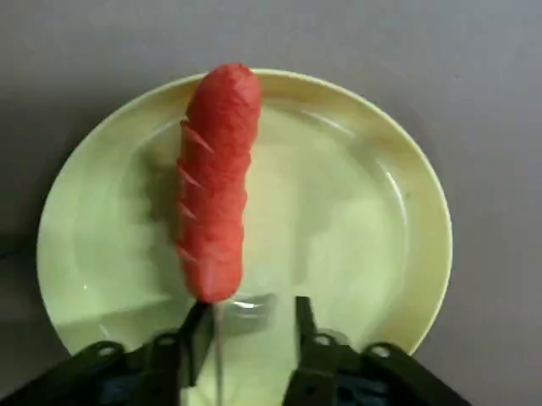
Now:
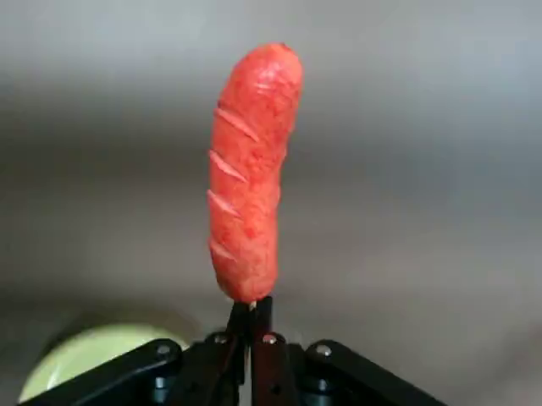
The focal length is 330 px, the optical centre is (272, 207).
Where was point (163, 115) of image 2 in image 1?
out of view
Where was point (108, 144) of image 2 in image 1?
out of view
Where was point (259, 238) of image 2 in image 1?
moved
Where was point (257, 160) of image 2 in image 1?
moved
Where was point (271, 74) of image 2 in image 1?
moved
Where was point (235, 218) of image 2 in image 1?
moved
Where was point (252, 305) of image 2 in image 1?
on the gripper
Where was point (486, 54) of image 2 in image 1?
out of view
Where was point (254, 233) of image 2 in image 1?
moved
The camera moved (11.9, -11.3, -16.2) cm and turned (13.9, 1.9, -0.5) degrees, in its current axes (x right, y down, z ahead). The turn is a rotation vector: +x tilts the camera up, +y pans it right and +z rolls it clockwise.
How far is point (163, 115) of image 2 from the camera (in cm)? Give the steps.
Match in image 1: out of view, so can't triangulate
Estimated depth ≈ 29.3 cm
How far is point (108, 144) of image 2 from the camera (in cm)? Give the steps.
Match in image 1: out of view, so can't triangulate
Estimated depth ≈ 29.0 cm
